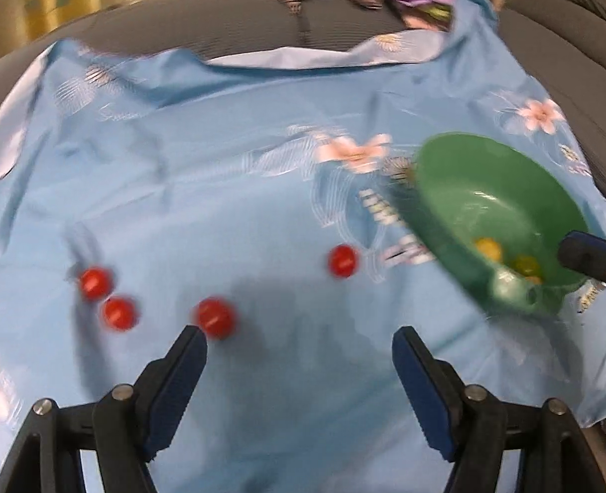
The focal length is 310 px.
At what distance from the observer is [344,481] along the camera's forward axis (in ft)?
0.432

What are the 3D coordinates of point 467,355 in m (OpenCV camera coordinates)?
(0.115, 0.075, 0.181)

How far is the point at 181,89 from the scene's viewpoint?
445 millimetres

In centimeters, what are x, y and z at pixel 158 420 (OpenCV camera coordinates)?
(-3.9, 4.6, 6.5)

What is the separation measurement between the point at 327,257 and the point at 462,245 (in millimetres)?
119

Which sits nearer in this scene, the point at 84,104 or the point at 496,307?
the point at 496,307

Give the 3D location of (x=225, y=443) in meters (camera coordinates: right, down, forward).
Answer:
(-0.050, 0.128, 0.163)

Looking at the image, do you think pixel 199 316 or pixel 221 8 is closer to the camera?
pixel 199 316

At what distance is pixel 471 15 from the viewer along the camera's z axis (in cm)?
49.1

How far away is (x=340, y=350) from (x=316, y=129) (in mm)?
295

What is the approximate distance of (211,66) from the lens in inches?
17.85

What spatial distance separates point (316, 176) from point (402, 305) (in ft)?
0.530

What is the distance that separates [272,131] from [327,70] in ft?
0.862

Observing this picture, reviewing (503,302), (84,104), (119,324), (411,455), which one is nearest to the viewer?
(411,455)

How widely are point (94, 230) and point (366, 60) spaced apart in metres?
0.573

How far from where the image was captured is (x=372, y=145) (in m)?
0.342

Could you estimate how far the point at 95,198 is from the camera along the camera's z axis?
0.268 m

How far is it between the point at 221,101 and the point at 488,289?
18.56 inches

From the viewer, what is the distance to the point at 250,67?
0.481 m

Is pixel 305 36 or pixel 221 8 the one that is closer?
pixel 221 8

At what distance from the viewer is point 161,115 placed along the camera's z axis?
1.411 feet

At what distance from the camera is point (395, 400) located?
0.167m

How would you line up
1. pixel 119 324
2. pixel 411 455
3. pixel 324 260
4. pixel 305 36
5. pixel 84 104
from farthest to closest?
pixel 305 36
pixel 84 104
pixel 324 260
pixel 119 324
pixel 411 455
